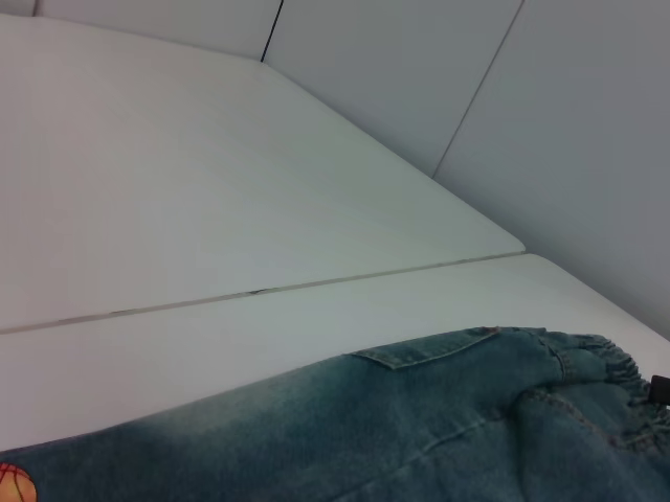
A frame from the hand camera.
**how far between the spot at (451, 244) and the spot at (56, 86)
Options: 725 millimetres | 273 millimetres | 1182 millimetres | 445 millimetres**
445 millimetres

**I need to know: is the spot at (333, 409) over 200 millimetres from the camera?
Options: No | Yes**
Yes

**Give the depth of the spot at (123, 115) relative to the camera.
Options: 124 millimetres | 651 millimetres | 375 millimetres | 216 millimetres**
651 millimetres

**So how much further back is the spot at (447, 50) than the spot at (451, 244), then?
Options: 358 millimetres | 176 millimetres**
176 millimetres

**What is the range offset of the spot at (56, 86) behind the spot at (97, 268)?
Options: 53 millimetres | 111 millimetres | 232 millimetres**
232 millimetres

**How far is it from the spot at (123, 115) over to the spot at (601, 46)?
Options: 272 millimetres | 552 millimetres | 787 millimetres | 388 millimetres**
552 millimetres

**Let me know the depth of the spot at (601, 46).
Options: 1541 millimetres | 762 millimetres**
762 millimetres

